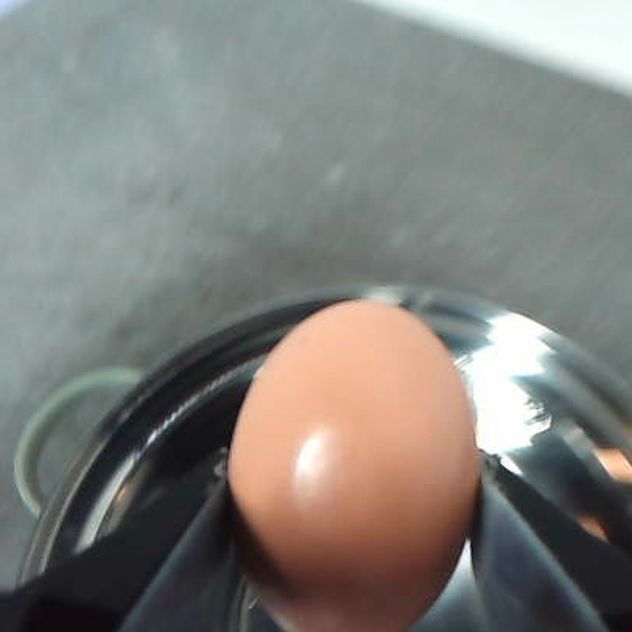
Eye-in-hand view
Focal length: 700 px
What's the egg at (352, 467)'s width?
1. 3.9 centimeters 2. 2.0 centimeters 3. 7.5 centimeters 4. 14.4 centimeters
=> 1
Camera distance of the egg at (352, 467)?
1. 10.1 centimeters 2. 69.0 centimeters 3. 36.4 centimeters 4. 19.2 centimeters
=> 1
